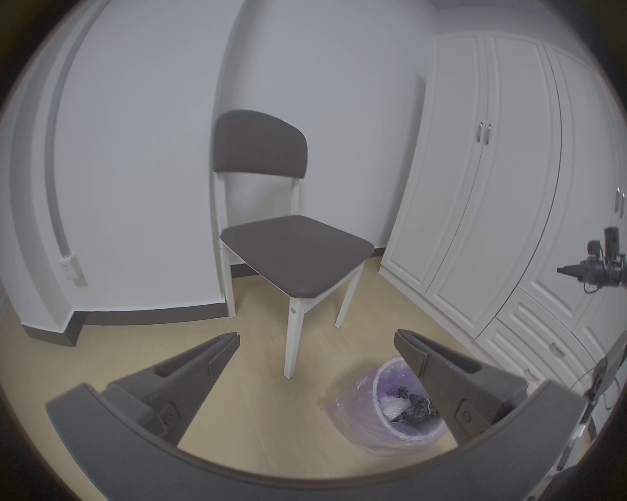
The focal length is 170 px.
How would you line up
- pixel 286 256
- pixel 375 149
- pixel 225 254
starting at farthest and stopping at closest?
pixel 375 149, pixel 225 254, pixel 286 256

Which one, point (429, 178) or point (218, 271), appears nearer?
point (218, 271)

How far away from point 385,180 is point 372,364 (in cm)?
114.7

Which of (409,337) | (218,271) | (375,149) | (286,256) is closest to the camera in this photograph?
(409,337)

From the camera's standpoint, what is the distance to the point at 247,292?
2.817 ft

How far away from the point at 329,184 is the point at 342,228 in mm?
327

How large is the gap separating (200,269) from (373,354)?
2.560 feet

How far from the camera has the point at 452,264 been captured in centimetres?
74.4

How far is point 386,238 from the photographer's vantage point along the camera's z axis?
4.730ft

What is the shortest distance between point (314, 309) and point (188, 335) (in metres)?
0.595

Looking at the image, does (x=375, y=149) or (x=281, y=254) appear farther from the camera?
(x=375, y=149)

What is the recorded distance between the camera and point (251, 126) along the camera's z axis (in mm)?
422

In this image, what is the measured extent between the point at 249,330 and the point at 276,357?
0.166 meters

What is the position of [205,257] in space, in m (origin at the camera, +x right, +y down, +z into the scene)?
(-0.378, 0.021, 0.540)

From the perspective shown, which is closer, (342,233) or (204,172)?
(204,172)

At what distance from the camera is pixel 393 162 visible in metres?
1.069

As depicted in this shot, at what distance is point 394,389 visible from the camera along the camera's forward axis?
38.7cm

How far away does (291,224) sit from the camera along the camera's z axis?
595mm

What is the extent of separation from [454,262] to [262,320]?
39.87 inches

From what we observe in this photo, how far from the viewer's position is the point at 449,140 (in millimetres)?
636

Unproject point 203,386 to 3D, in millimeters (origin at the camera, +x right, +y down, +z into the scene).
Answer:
(-49, 61, 55)

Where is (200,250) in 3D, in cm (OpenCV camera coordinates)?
(-38.6, -0.2, 52.2)

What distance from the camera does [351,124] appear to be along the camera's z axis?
80.5cm
